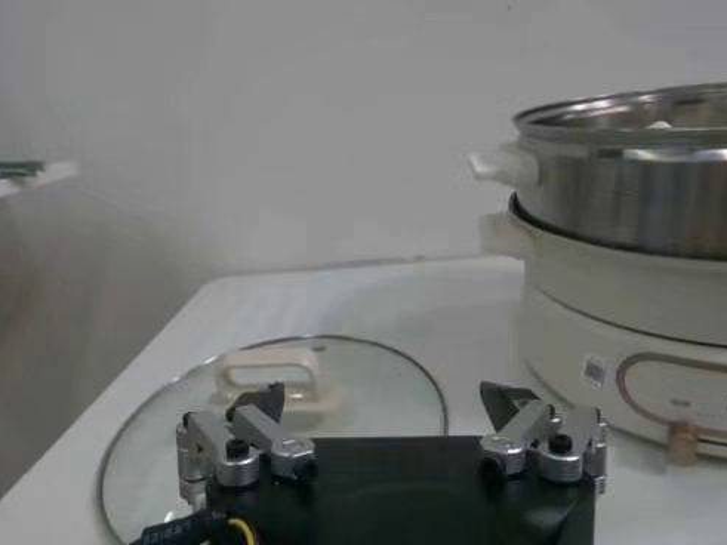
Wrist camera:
pixel (431, 413) camera range - 40.0 cm
range to pixel (163, 485) - 35.5 cm
pixel (256, 135) distance from lens - 69.2 cm
pixel (505, 354) depth (from camera) - 47.7 cm
measured depth of pixel (428, 205) - 70.6 cm
3D dist pixel (256, 135) to pixel (496, 310) - 40.9 cm
estimated depth of pixel (521, 373) - 44.4 cm
camera depth of pixel (496, 310) - 56.1 cm
